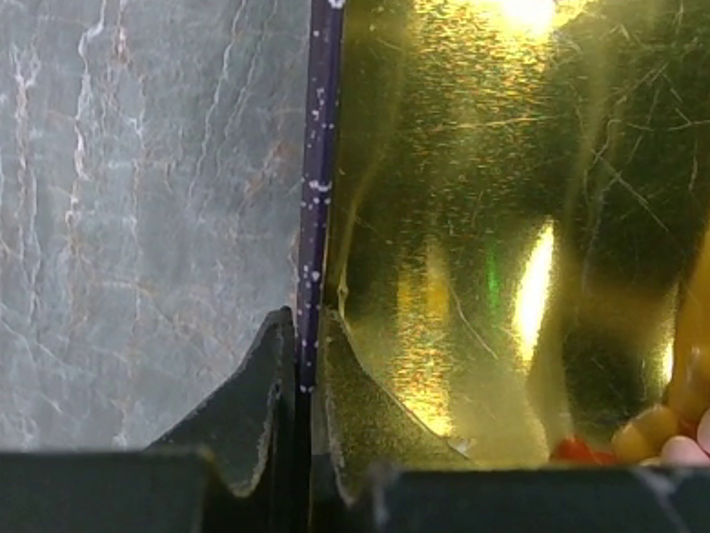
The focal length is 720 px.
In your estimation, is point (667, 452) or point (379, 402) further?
point (667, 452)

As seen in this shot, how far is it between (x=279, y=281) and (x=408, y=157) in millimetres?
58

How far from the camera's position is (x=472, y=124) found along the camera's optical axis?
0.173m

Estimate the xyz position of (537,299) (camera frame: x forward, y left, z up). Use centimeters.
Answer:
(18.6, -4.7, -0.8)

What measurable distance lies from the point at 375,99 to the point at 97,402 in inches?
5.84

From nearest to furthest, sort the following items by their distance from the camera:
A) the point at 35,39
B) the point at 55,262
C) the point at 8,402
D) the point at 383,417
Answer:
1. the point at 383,417
2. the point at 35,39
3. the point at 55,262
4. the point at 8,402

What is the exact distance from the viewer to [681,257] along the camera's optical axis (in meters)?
0.176

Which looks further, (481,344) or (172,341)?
(172,341)

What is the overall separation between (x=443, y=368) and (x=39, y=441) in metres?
0.159

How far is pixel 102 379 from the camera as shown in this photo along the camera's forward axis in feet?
0.794

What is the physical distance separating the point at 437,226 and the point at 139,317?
106mm

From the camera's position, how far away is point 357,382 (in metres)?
0.103

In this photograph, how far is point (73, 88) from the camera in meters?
0.209

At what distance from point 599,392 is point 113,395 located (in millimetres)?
156

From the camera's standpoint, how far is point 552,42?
0.164 m

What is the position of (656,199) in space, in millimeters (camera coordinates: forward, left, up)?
(173, -72, 16)

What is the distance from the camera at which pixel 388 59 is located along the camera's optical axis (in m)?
0.171

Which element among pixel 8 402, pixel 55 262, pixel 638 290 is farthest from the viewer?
pixel 8 402

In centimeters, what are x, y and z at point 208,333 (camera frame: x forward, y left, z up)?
(22.4, 4.6, -2.1)

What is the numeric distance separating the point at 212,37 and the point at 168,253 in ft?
0.221

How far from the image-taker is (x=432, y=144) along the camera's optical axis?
176 millimetres

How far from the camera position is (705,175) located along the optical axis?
0.555ft

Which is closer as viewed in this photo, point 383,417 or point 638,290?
point 383,417
